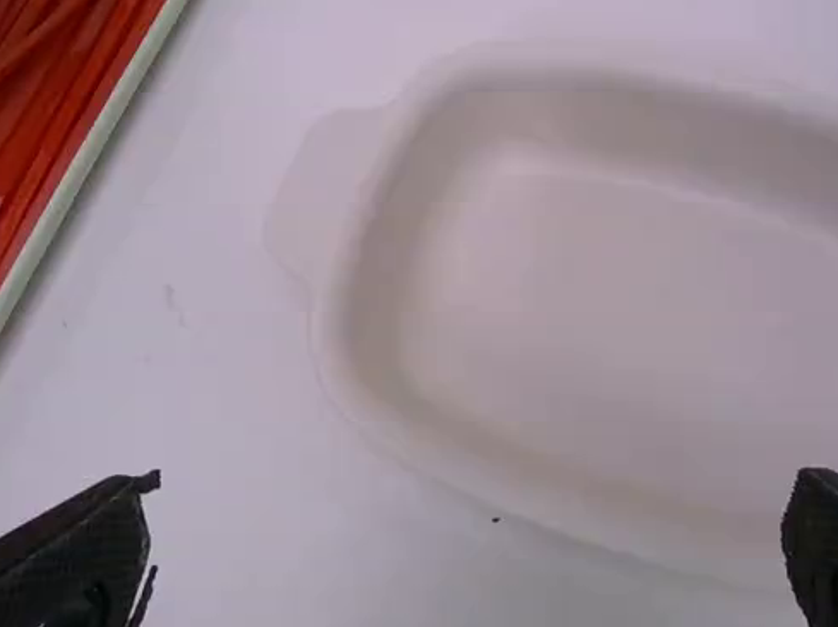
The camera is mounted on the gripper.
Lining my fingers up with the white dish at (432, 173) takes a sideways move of 0.5 in left.
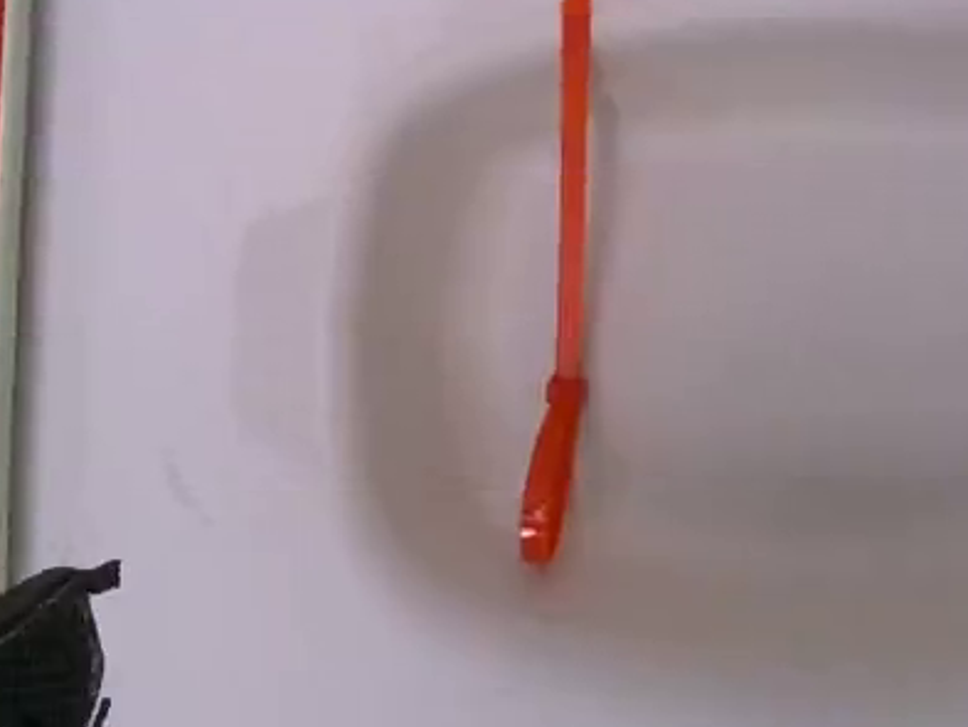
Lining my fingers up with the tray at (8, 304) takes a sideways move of 6.5 in left.
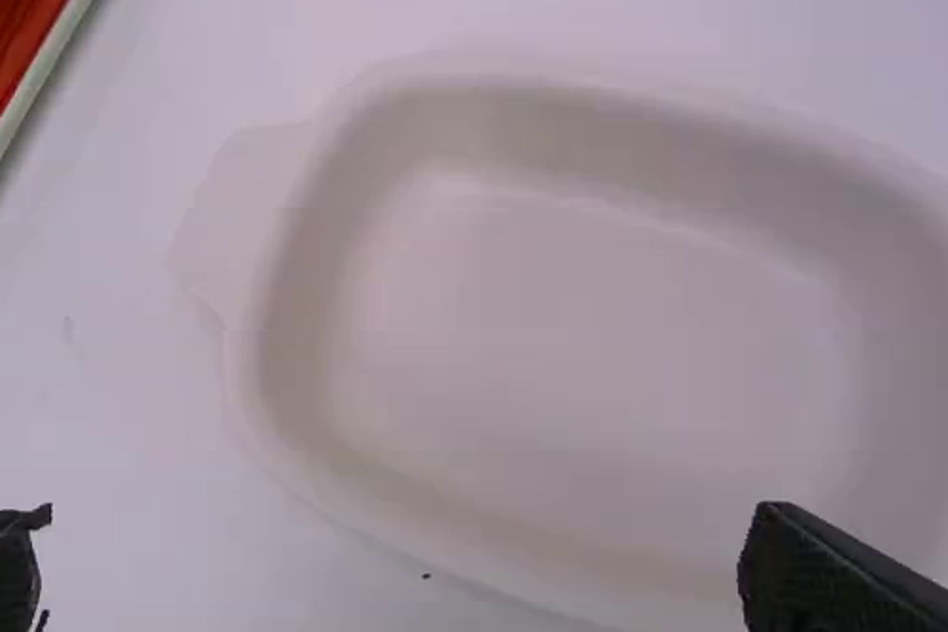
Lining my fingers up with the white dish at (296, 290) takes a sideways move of 1.1 in left.
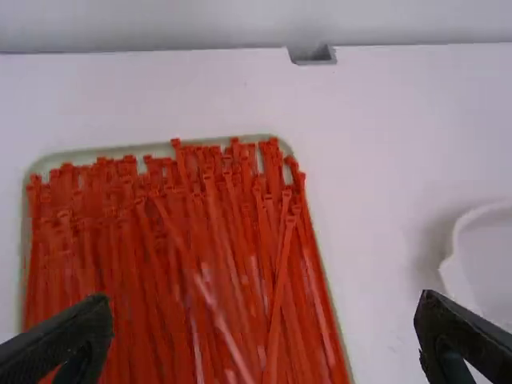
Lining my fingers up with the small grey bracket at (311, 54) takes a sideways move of 2.7 in right.
